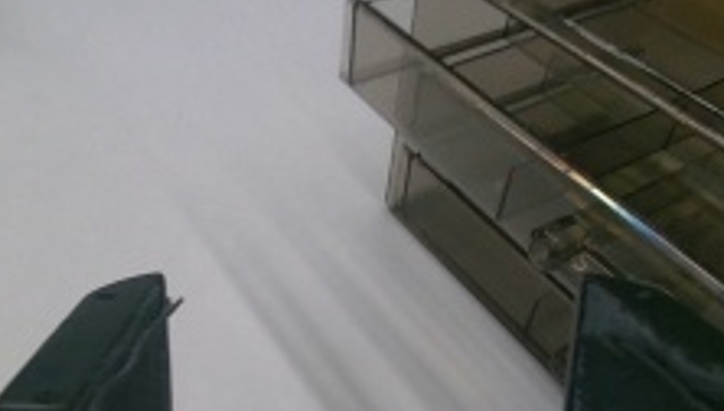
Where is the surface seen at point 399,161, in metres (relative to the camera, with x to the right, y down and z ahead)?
(0.014, -0.016, 0.277)

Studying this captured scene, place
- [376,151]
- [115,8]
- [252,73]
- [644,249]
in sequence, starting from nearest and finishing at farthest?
1. [644,249]
2. [376,151]
3. [252,73]
4. [115,8]

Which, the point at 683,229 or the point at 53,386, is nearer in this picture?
the point at 53,386

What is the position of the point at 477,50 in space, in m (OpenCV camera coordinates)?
(0.035, -0.047, 0.227)

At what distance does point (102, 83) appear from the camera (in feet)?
1.164

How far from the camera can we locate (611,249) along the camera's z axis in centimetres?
17.3

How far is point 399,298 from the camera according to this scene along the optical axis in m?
0.263

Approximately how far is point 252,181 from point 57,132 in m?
0.098

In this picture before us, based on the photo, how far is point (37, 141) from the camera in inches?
12.47

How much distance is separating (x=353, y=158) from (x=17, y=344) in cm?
16.0

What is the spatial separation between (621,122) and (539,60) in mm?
31

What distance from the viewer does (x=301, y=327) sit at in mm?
249

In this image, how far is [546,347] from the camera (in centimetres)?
24.2

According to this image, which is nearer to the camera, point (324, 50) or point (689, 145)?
point (689, 145)

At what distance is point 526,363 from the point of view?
24.4 cm

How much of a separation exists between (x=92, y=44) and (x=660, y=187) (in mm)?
305

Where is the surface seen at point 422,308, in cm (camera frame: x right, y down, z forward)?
(2.2, 3.8, 26.0)

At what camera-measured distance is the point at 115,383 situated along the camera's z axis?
7.2cm

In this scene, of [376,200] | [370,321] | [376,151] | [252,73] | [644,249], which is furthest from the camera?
[252,73]

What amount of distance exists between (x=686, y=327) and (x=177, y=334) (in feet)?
0.630

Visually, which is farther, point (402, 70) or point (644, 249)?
point (402, 70)

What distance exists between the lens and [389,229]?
0.289 meters

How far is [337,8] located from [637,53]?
0.591ft
